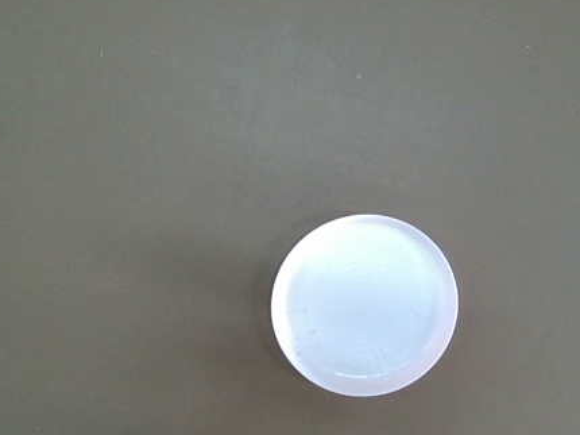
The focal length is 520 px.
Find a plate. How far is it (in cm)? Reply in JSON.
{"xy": [366, 288], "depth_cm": 53.0}
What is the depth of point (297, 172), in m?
0.51
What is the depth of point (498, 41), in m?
0.48
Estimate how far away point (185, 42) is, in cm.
48.4
